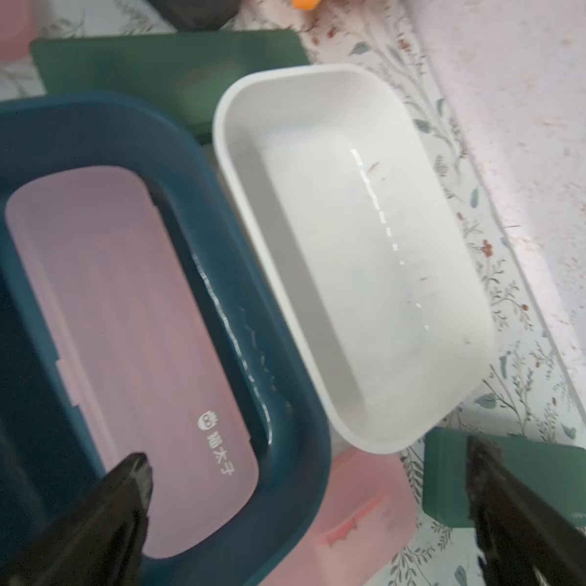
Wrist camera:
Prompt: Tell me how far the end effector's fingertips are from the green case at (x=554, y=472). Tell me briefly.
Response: Estimated at 34.9 centimeters.

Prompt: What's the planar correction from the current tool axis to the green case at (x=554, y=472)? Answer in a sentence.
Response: The gripper should go 23.8 centimeters to the right and 20.7 centimeters down.

